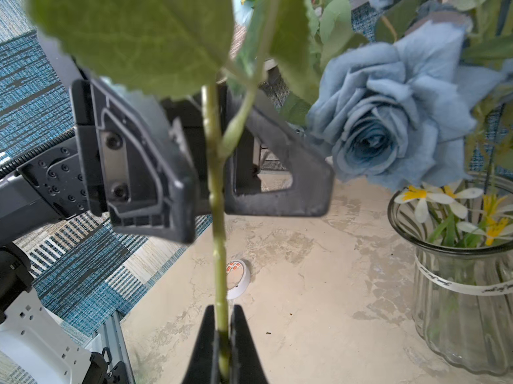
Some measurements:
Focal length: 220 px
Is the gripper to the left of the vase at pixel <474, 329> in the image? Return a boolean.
true
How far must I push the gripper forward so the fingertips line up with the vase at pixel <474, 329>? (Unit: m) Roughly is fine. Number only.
0.09
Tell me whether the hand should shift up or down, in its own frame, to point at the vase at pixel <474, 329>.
down
